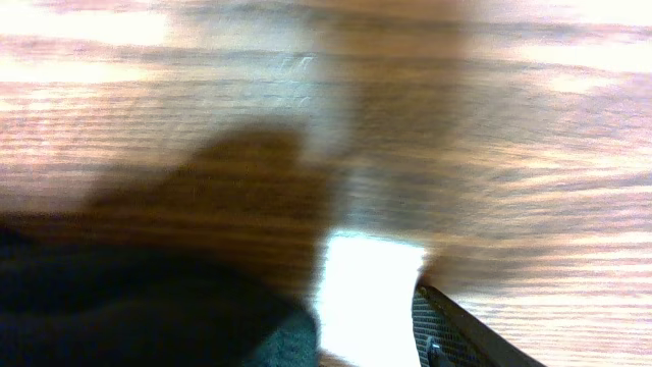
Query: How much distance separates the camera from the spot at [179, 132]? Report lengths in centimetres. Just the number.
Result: 8.1
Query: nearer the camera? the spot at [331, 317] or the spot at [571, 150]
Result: spot at [571, 150]
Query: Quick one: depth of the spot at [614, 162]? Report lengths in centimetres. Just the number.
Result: 7.3
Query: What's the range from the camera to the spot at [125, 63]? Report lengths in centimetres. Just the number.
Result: 7.5
